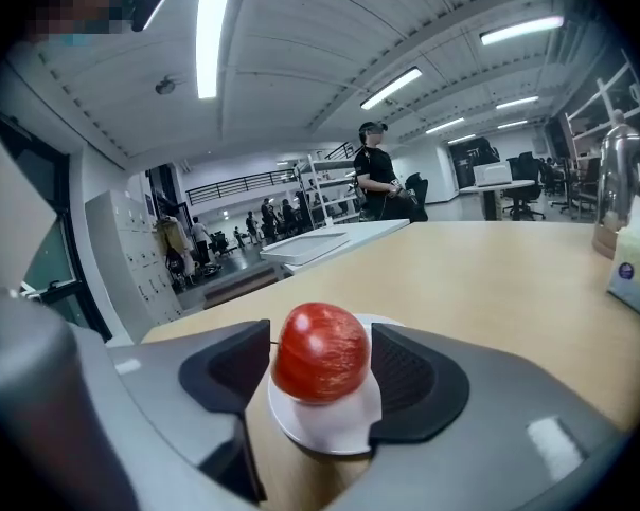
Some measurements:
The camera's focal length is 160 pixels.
The camera is separated from point x=300, y=131 by 2.9 m.
Measured from the camera, point x=336, y=283 is 0.3 m away.
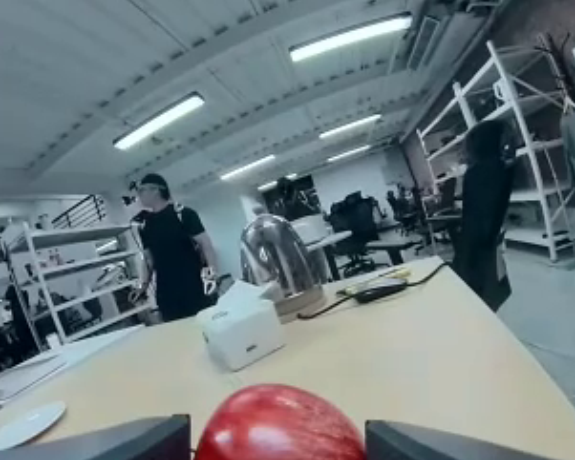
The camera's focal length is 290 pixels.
The camera is separated from point x=373, y=138 by 5.0 m.
Measured from the camera, point x=539, y=308 is 1.5 m away.
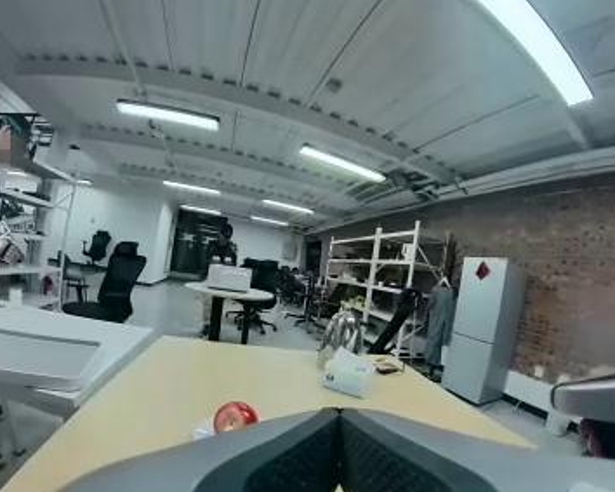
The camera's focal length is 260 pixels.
The camera is separated from point x=256, y=49 by 2.0 m.
Measured from the camera, point x=555, y=122 is 1.8 m away.
